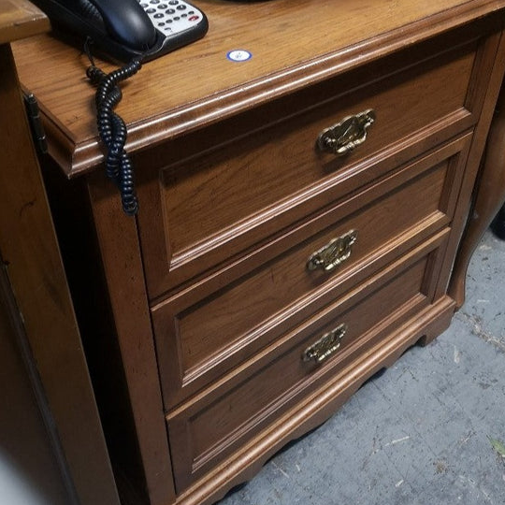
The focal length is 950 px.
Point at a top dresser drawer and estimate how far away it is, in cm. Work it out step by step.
Location: (296, 158)
Opposite edges: (142, 237), (476, 63)
Apparent size = √((476 - 142)² + (237 - 63)²) = 377 px
Real size ≈ 45.9 cm
Depth = focal length × real size / apparent size = 950 × 45.9 / 377 = 115.7 cm
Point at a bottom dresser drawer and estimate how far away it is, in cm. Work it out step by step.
Location: (299, 364)
Opposite edges: (173, 459), (445, 240)
Apparent size = √((445 - 173)² + (459 - 240)²) = 349 px
Real size ≈ 53.1 cm
Depth = focal length × real size / apparent size = 950 × 53.1 / 349 = 144.5 cm
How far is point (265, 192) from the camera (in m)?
1.155
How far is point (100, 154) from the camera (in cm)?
93.5
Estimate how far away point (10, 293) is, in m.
0.938
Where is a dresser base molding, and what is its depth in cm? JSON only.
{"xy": [291, 425], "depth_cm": 150.0}
